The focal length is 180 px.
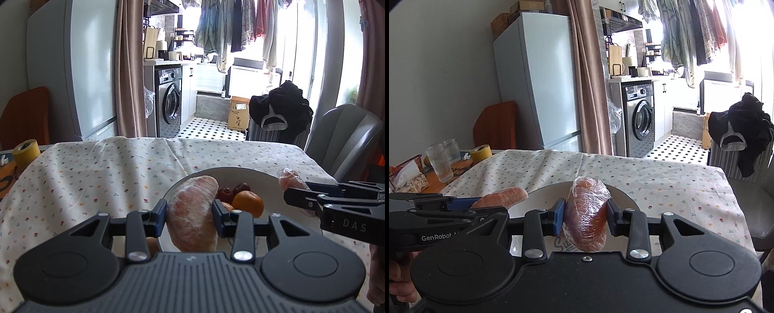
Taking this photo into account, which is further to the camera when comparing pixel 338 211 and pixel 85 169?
pixel 85 169

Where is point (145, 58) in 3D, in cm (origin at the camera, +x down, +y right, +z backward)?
(-88.1, -42.0, -140.4)

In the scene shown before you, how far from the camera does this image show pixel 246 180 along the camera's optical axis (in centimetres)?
26.8

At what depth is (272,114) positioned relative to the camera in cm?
105.4

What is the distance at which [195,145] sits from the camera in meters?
0.422

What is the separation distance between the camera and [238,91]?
252.3cm

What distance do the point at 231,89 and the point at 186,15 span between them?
4.678ft

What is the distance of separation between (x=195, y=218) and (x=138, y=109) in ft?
3.954

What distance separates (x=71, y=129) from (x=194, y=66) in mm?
1978

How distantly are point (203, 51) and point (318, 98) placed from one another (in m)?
1.434

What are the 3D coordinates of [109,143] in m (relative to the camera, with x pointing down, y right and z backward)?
(-0.034, -0.210, -0.419)

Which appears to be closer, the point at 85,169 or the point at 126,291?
the point at 126,291

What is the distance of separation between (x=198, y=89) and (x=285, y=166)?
2552 mm

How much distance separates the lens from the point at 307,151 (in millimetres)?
972

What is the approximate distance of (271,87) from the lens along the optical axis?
177.6 cm

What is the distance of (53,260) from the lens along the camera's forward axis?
0.142 feet

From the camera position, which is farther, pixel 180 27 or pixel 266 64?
pixel 180 27

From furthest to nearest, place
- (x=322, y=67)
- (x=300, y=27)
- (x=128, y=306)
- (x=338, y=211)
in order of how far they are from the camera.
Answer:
(x=300, y=27), (x=322, y=67), (x=338, y=211), (x=128, y=306)

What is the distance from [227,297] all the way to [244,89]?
276.0cm

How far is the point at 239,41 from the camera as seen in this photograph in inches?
62.31

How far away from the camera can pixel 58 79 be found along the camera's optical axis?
26.20 inches

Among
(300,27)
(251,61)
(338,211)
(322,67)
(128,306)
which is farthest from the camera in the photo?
(251,61)

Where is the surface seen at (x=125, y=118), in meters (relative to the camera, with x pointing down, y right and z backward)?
(-0.255, -0.442, -1.117)
